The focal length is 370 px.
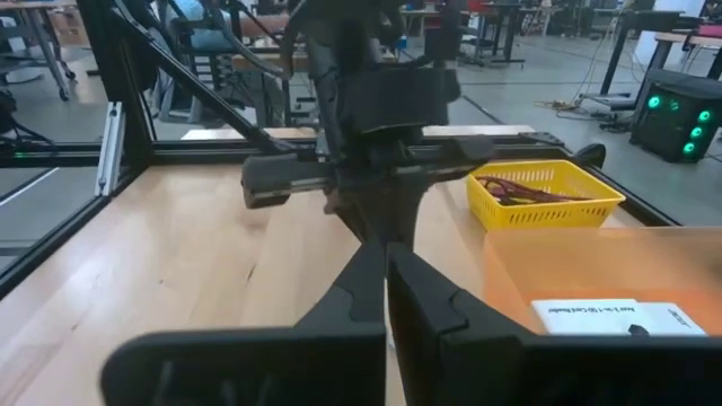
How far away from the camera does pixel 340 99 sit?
0.803 ft

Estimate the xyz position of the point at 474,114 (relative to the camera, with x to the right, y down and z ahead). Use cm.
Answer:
(105.0, -81.7, 341.8)

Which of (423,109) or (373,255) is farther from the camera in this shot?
(423,109)

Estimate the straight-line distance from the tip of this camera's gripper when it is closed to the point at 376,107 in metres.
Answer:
0.13

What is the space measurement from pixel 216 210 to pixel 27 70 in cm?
503.2

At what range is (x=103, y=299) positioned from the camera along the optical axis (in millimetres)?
343

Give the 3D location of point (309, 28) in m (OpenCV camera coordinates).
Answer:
(-0.033, -0.110, 0.233)

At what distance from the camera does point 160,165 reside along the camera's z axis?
61.2cm

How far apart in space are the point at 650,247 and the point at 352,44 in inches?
13.01

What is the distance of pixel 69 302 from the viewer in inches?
13.30

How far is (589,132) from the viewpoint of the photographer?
322.6 centimetres

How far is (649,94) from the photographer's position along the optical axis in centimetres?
315.6

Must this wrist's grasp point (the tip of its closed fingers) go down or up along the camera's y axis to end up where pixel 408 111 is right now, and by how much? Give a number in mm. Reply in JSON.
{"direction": "up", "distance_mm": 72}

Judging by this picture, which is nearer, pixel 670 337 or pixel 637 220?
pixel 670 337

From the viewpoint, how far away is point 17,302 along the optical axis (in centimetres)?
33.7

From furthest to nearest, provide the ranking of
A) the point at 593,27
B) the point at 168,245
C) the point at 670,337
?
the point at 593,27, the point at 168,245, the point at 670,337

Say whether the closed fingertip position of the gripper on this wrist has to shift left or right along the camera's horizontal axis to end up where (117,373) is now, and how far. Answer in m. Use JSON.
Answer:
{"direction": "left", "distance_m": 0.035}

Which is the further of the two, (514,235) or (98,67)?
(98,67)

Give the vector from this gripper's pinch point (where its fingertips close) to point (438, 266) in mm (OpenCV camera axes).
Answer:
(71, 49, 280)

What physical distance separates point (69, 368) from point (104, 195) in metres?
0.31

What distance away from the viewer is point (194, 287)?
359 millimetres

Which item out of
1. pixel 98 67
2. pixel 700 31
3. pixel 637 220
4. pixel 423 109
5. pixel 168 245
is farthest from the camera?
pixel 700 31

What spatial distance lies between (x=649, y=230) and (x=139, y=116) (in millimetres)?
680

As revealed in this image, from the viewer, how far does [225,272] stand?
0.38 metres

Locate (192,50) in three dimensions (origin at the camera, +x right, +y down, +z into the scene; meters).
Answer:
(-0.810, -0.729, 1.751)

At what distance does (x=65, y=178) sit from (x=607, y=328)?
0.76m

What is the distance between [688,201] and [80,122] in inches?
179.47
